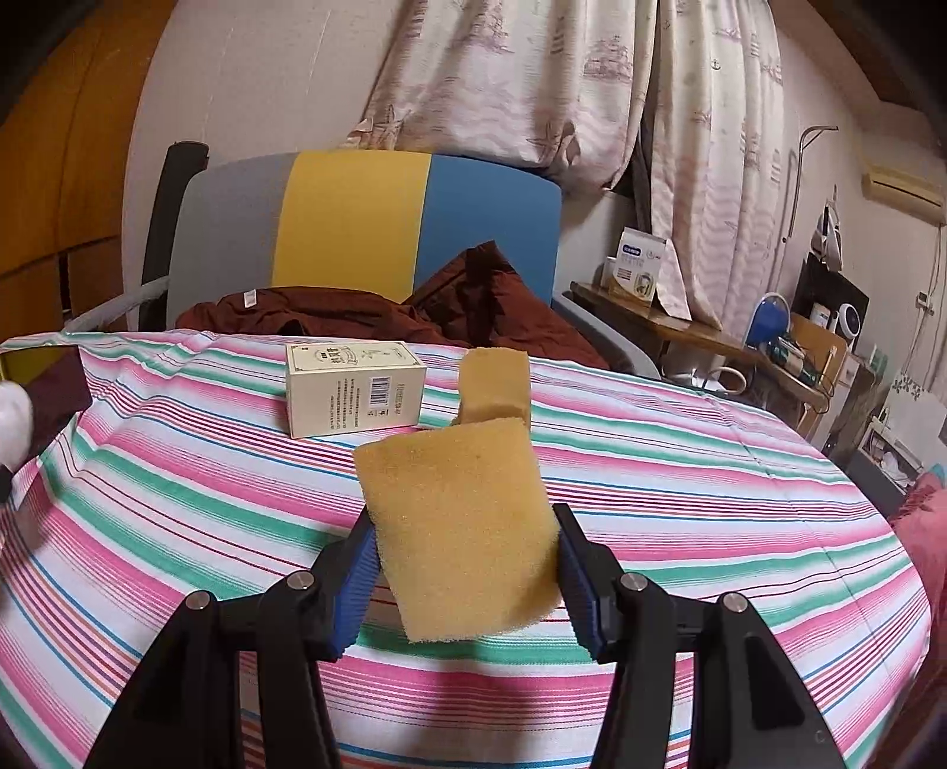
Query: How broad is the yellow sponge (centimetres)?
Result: The yellow sponge: about 5.1cm.
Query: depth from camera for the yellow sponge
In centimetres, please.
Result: It's 9.7cm away.
